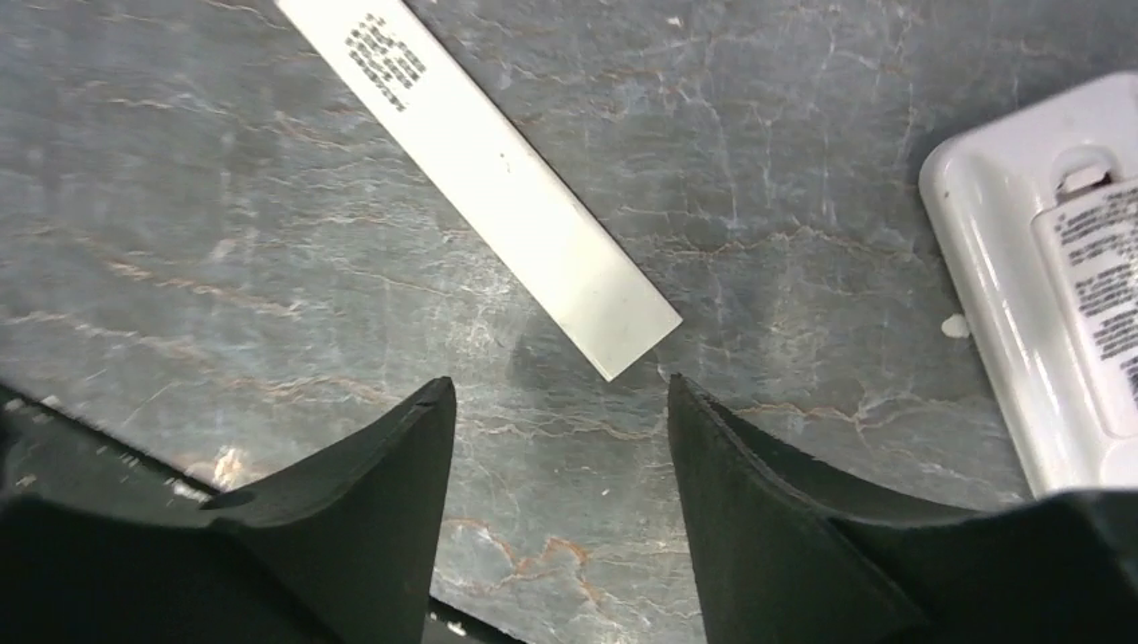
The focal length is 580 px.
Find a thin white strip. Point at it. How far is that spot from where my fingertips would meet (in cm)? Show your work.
Where the fingertips would meet: at (560, 390), depth ~ 14.9 cm
Thin white strip: at (369, 36), depth ~ 17.0 cm
Ahead = object depth - fingertip depth = 17.0 - 14.9 = 2.1 cm
Right of the fingertips ~ -5.6 cm
Down from the fingertips ~ -10.2 cm
Distance = sqrt(ahead**2 + right**2 + down**2) = sqrt(2.1**2 + (-5.6)**2 + (-10.2)**2) = 11.8 cm
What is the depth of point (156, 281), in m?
0.20
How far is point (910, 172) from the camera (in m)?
0.15
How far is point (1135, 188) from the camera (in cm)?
12.4
